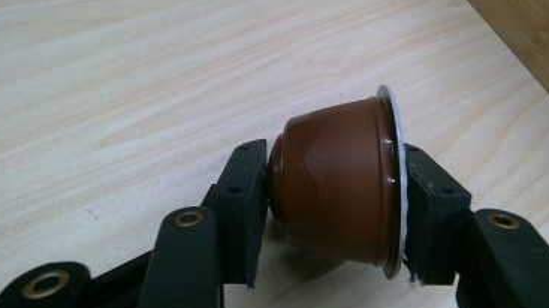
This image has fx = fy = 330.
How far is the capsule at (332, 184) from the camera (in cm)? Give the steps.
Physical size ≈ 3.4 cm
Edges: (269, 187), (406, 181)
Size in the image = √((406 − 269)² + (187 − 181)²) = 137 px
Distance = focal length × physical size ÷ size in the image = 330 × 3.4 ÷ 137 = 8.2 cm
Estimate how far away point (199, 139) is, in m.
0.129
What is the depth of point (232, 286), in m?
0.108
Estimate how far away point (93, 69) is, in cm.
13.9
